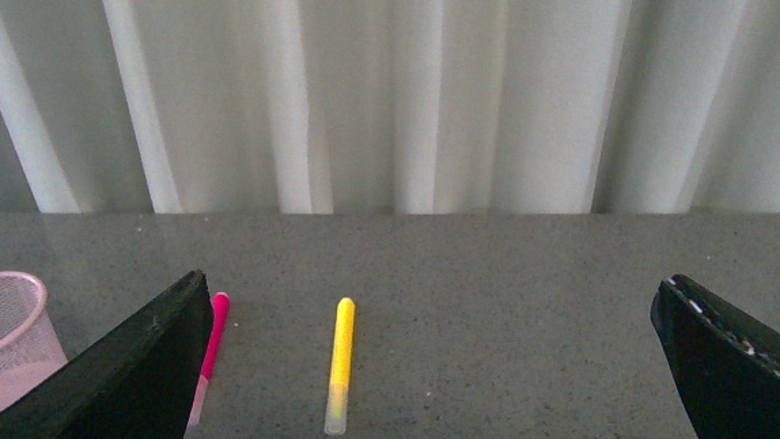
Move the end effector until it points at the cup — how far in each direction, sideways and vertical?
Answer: Lining the jaws up with the cup requires a translation of 9.7 inches to the left and 7.8 inches down.
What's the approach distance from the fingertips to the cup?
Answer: The fingertips would draw level with the cup after a forward move of 6.3 inches.
